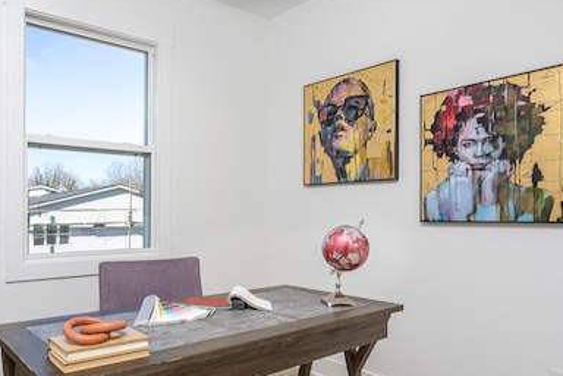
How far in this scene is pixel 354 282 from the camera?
2946 mm

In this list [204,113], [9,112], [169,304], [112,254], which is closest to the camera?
[169,304]

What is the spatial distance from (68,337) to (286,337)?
694 mm

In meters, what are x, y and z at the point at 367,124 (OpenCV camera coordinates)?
(0.51, -0.39, 2.94)

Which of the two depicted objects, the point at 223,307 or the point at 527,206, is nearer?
the point at 223,307

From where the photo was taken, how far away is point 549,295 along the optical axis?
7.26 feet

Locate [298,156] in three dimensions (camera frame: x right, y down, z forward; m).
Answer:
(0.11, -0.22, 3.38)

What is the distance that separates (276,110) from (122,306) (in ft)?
6.81

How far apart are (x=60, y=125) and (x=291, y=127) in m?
1.62

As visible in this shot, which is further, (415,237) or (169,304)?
(415,237)

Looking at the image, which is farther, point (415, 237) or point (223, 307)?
point (415, 237)

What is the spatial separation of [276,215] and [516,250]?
1671mm

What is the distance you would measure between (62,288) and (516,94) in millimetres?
2541

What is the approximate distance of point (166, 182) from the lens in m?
2.91

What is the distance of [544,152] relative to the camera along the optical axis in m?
2.23

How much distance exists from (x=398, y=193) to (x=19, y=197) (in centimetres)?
213

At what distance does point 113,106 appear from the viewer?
282 cm

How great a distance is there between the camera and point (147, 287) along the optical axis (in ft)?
6.70

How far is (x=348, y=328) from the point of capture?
5.84 ft

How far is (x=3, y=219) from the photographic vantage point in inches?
87.0

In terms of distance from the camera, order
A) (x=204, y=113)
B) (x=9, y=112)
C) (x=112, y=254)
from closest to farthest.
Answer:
(x=9, y=112), (x=112, y=254), (x=204, y=113)

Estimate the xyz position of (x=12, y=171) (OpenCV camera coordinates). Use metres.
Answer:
(-1.42, -0.09, 2.25)

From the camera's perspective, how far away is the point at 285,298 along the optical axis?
205cm
